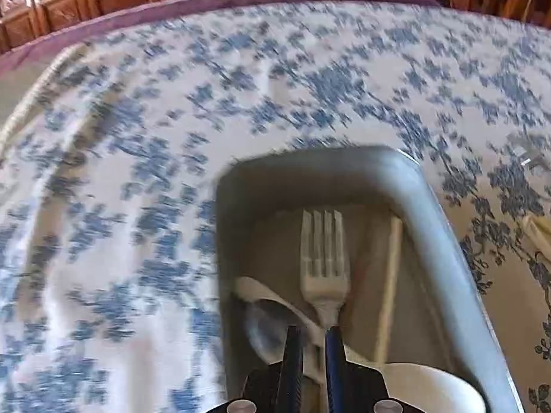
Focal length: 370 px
Operator: How far does the metal fork near (323, 257) extend at its longest?
Robot: It measures roughly 7.2 cm.
Operator: How far is the grey tray from me, looking through this camera?
Robot: The grey tray sits about 20.8 cm away.
Operator: open gripper how much for the metal fork near (323, 257)?
Robot: Around 2.9 cm across.
